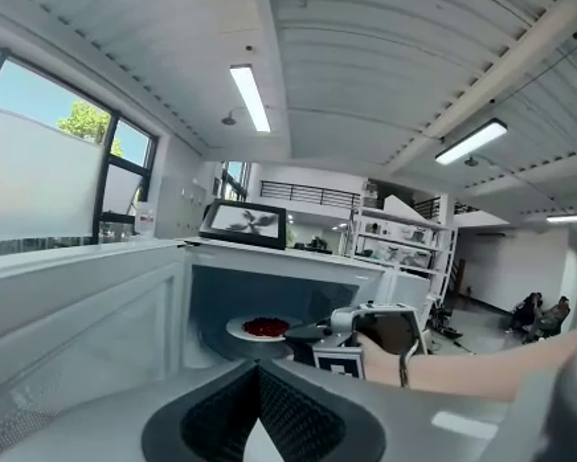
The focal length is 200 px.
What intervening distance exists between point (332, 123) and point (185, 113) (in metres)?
2.32

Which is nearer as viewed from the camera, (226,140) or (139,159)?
(139,159)

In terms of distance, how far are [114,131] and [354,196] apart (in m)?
5.28

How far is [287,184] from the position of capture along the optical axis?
5.47 meters

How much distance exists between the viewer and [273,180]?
5538 millimetres

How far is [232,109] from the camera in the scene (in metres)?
2.79

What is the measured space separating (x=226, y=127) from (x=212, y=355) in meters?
3.83

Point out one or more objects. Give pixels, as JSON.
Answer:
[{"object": "plate", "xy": [240, 327]}]

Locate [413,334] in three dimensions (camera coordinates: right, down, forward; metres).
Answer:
(0.157, 0.119, 0.208)

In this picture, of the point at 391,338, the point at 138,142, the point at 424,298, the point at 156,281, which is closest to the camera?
the point at 156,281

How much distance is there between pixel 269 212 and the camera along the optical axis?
1.305 feet

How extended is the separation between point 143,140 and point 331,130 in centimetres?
305.4

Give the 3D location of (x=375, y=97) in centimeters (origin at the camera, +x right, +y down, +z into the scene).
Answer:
(107.1, -163.2, 220.5)

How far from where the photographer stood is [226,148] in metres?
4.13

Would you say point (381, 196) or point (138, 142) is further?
point (381, 196)

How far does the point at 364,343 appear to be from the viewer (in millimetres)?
200

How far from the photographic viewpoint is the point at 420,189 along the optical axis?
3.91 meters

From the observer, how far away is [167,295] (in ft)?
0.64
